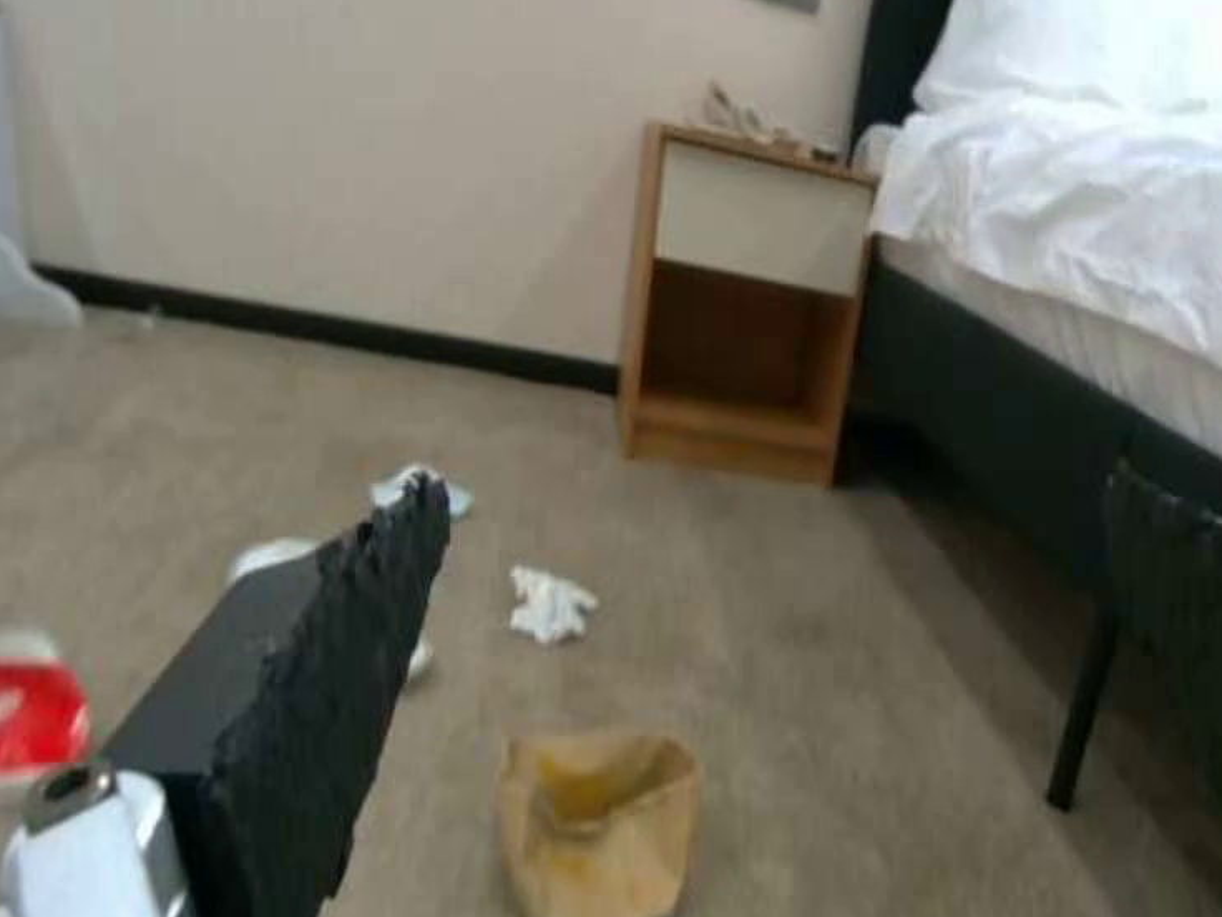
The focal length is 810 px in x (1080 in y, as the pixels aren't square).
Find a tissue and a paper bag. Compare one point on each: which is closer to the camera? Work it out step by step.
Tissue: at (553, 600), depth ~ 97.9 cm
Paper bag: at (600, 824), depth ~ 67.0 cm
Comparison: 67.0 < 97.9
Closer: paper bag
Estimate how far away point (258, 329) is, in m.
1.592
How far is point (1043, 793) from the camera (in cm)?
89.6
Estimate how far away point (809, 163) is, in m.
1.369
